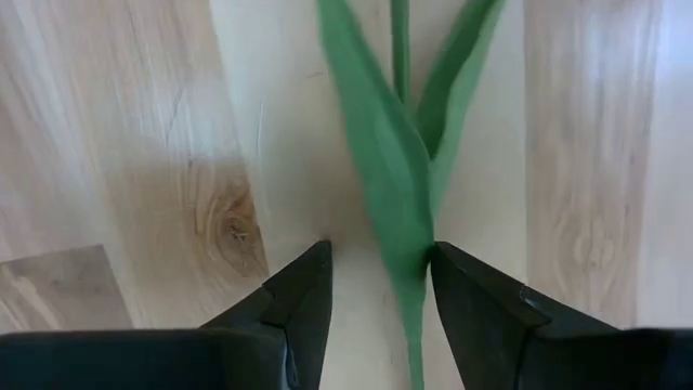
Given point (89, 244) and point (271, 287), return the one closer to the camera. Answer in a sentence.
Between point (89, 244) and point (271, 287), the one more in the foreground is point (271, 287).

Please give distance of the leaf at (395, 163) from point (89, 244). Answer in a sentence.
The leaf at (395, 163) and point (89, 244) sit about 9.2 centimeters from each other.

Camera-to-leaf at (395, 163) range? Answer in a sentence.
The image puts the leaf at (395, 163) at a depth of 10.3 centimeters.

How much distance lies between point (280, 134) and point (200, 261), point to point? Answer in a sentence.
Measured point to point, point (280, 134) and point (200, 261) are 4.6 centimeters apart.

Which sits in front relative to the camera, point (617, 215) or point (280, 134)? Answer in a sentence.
Depth-wise, of point (617, 215) and point (280, 134), the nearer is point (280, 134).

What depth does the camera see point (421, 286) at? Answer in a sentence.
The distance from the camera to point (421, 286) is 11.6 centimeters.

